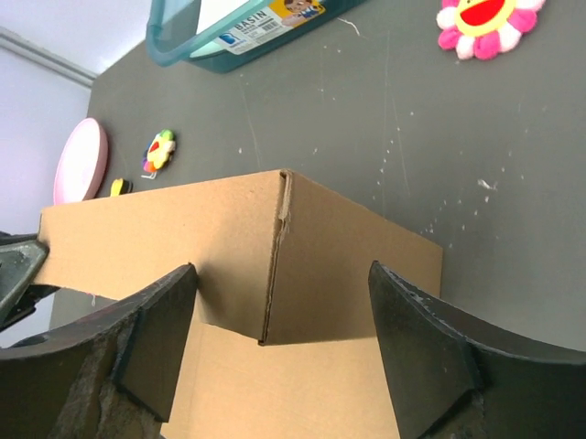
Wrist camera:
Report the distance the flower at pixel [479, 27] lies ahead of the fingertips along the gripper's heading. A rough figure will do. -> 20 cm.
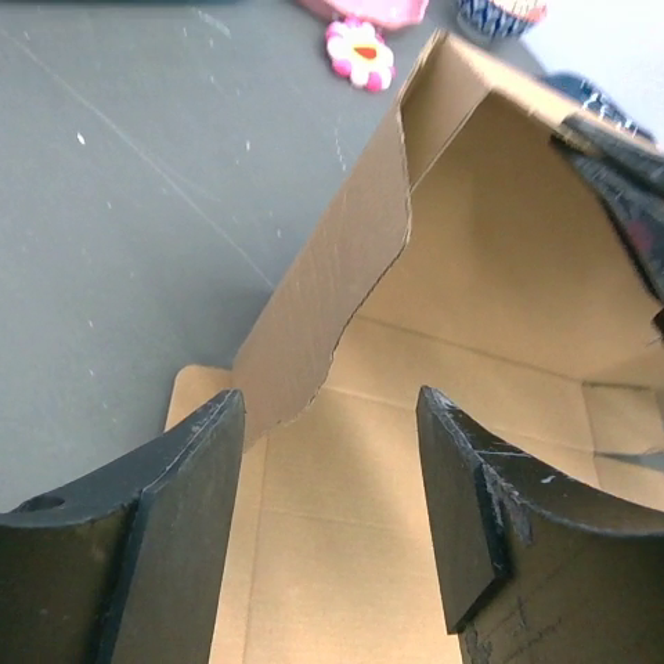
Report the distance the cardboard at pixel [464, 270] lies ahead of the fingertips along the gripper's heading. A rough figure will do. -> 15 cm.
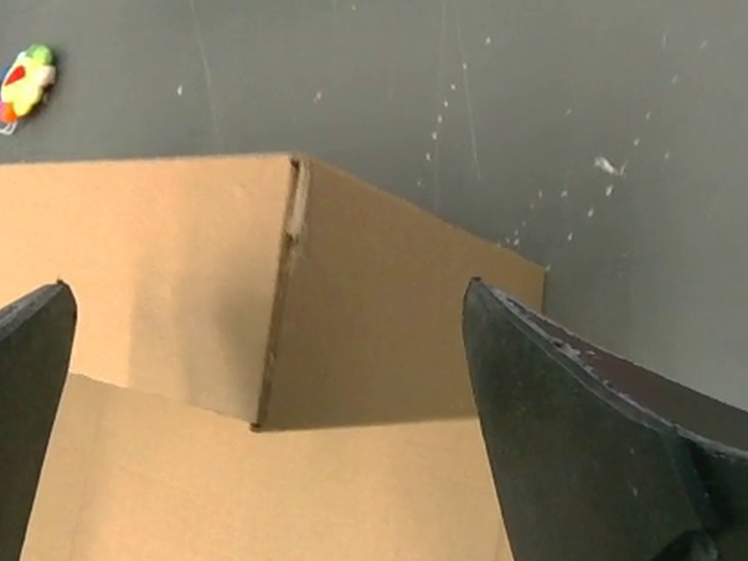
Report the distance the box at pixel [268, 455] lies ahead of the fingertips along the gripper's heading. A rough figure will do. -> 5 cm.
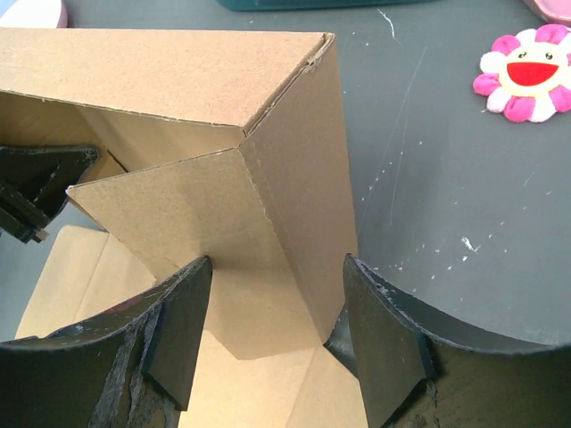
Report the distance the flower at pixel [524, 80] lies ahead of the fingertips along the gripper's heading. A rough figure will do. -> 15 cm.
